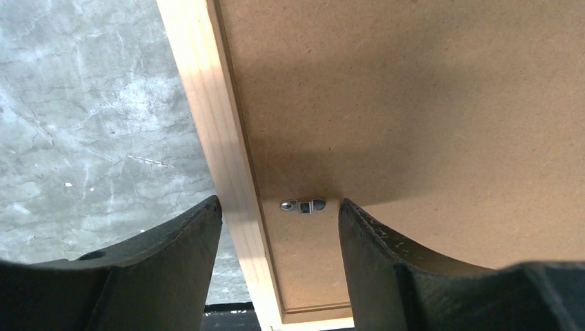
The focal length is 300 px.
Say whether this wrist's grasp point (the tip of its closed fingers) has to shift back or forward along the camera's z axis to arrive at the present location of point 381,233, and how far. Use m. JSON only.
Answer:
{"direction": "back", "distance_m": 0.053}

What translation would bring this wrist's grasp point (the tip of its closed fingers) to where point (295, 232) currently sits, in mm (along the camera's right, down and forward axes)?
(8, 20, 20)

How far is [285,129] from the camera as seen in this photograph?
133 mm

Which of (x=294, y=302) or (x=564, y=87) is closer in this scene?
(x=564, y=87)

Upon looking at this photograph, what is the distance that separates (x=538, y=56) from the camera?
0.12 metres

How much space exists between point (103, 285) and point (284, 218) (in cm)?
11.2

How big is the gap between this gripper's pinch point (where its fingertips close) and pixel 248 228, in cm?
2.3

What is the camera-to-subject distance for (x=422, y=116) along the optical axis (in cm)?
13.3

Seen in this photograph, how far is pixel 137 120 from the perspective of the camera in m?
0.13

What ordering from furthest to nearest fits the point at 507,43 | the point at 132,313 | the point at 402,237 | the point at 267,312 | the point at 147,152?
the point at 267,312 → the point at 147,152 → the point at 507,43 → the point at 402,237 → the point at 132,313

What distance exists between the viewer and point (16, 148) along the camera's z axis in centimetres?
13.6

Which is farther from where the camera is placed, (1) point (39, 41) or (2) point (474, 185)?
(2) point (474, 185)

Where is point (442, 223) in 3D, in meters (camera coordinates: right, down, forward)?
(0.084, 0.032, 0.166)

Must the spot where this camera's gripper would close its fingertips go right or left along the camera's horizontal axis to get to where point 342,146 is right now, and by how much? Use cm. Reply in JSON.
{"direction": "right", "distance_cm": 3.0}

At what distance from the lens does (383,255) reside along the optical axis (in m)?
0.08

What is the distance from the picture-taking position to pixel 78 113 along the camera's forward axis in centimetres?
12.7

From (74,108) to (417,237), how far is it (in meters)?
0.18

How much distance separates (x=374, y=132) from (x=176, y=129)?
0.296 ft

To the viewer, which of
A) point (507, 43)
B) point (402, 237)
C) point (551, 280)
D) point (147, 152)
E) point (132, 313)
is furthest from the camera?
point (147, 152)

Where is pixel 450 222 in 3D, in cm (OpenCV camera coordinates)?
(8.9, 3.1, 16.5)

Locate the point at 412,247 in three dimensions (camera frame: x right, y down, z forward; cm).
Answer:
(3.5, 2.3, 8.5)

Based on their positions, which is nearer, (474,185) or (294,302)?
(474,185)

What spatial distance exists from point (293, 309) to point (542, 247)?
0.16 metres

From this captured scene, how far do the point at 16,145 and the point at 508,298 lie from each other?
0.18 m

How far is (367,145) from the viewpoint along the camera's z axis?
139 mm

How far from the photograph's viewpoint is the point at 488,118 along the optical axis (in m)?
0.13
